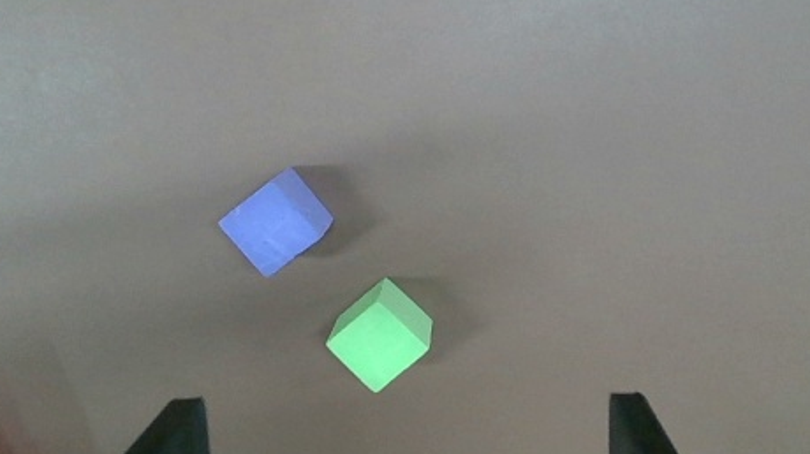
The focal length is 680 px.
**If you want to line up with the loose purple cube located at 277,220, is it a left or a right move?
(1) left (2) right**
(1)

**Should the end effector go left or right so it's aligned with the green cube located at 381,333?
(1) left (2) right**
(1)

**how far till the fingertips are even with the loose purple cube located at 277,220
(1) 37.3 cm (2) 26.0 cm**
(1)

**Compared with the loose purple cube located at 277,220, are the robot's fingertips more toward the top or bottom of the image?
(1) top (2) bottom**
(2)

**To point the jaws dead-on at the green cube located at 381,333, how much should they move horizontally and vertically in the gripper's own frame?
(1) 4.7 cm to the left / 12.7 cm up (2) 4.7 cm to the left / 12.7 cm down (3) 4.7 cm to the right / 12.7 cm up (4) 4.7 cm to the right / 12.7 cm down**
(2)

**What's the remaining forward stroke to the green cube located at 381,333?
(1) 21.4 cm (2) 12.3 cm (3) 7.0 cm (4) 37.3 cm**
(4)

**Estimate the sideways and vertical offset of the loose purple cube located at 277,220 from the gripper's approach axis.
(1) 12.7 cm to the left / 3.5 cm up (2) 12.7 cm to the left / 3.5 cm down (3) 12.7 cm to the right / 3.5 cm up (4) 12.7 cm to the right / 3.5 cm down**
(2)

